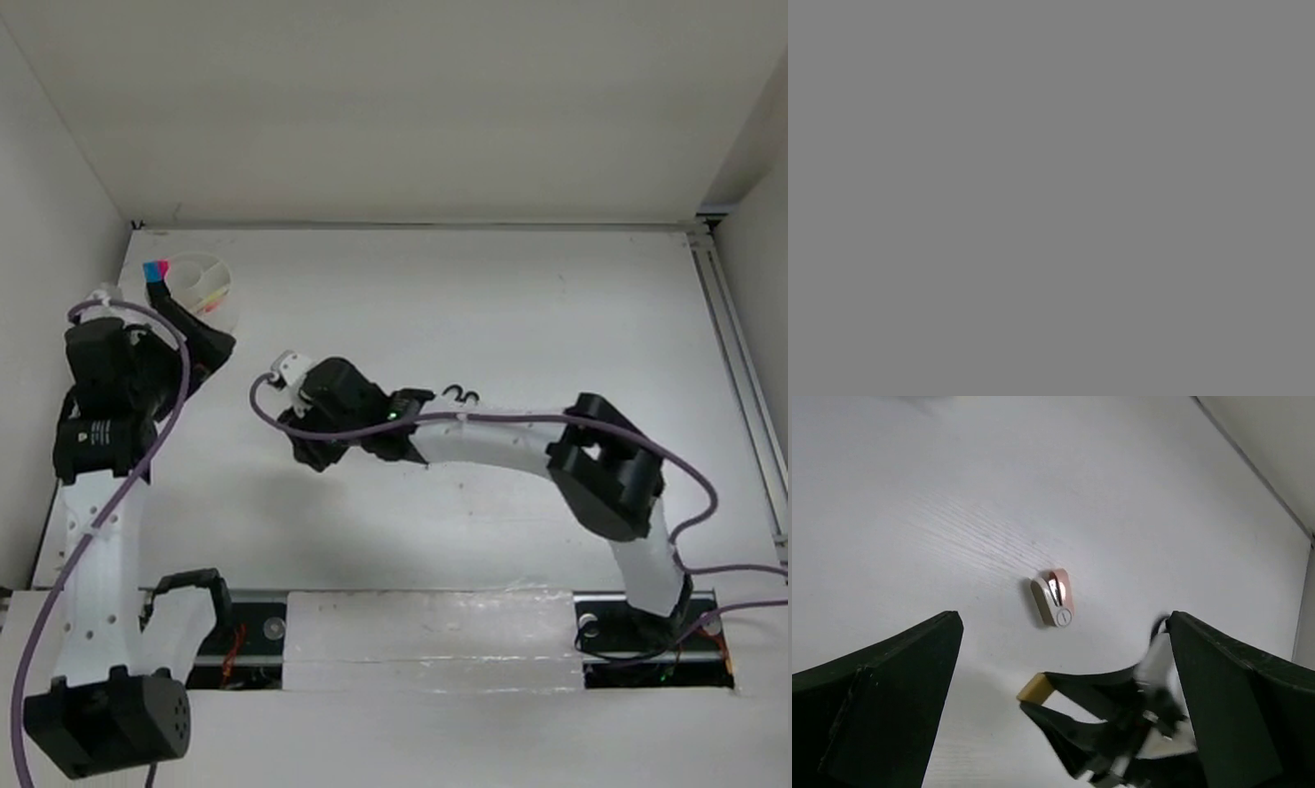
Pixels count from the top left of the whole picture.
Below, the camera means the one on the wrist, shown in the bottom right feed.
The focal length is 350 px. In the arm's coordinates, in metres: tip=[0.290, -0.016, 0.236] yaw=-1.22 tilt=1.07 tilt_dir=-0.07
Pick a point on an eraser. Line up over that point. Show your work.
Eraser: pixel (1033, 688)
Where the gripper would land: (931, 605)
Offset right in the picture ≈ 0.075 m
Offset up in the picture ≈ -0.077 m
Picture right, in the arm's axes = (cos(yaw), sin(yaw)) = (cos(-1.22), sin(-1.22)) = (0.344, -0.939)
Picture up, in the arm's axes = (-sin(yaw), cos(yaw)) = (0.939, 0.344)
Move = offset right × picture right + offset up × picture up = 0.075 × (0.344, -0.939) + (-0.077) × (0.939, 0.344) = (-0.047, -0.097) m
New position = tip + move = (0.290, -0.016) + (-0.047, -0.097) = (0.243, -0.113) m
Distance to move = √((-0.047)² + (-0.097)²) = 0.108 m
Lined up before the move (within 0.02 m)? 0.108 ≥ 0.02, so no
